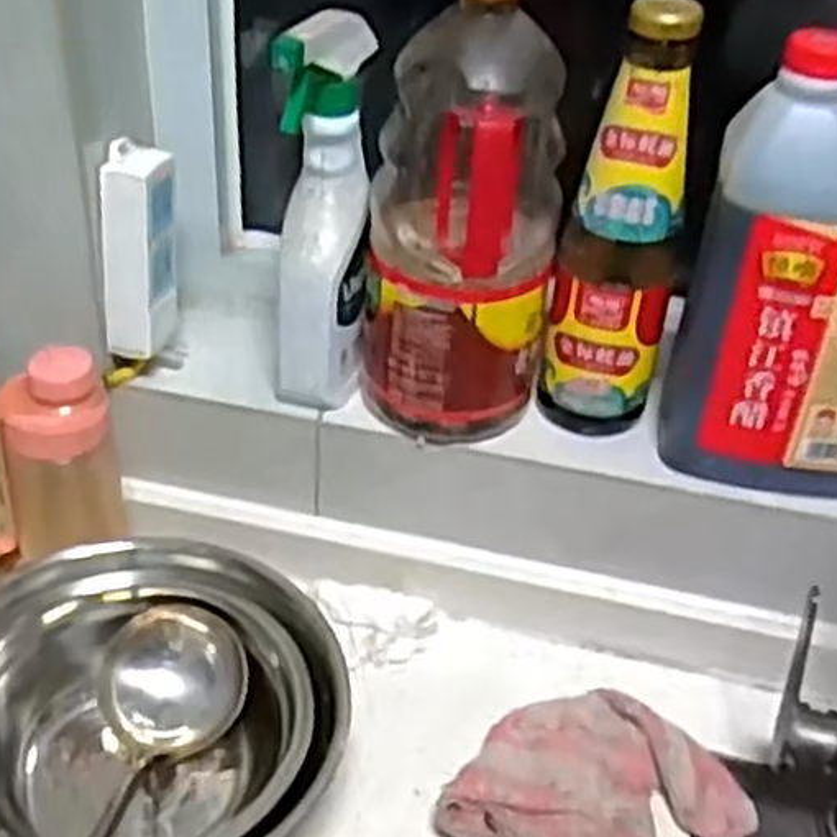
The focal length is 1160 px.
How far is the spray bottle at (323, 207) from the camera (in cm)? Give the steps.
Opposite edges: (323, 8), (323, 409)
Physical size: about 24.8 cm
Size in pixels = 409 - 8 = 401 px
Depth = focal length * physical size / size in pixels = 1160 * 24.8 / 401 = 71.7 cm
